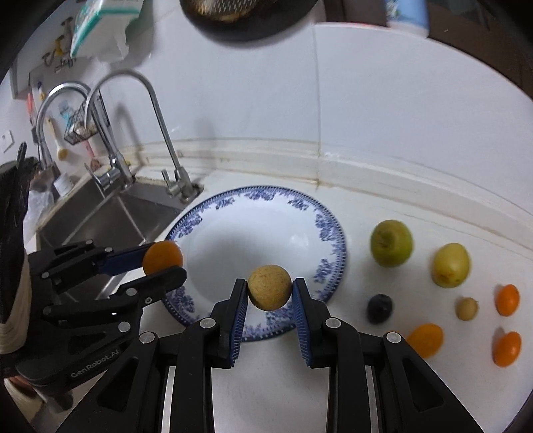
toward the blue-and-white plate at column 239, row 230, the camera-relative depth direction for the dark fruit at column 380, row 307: farther
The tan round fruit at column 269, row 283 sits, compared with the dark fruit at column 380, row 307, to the left in the photo.
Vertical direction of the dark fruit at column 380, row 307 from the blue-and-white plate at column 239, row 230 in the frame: down
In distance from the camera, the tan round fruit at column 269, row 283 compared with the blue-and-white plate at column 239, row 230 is closer.
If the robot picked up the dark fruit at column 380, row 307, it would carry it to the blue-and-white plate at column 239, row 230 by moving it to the left in the frame.
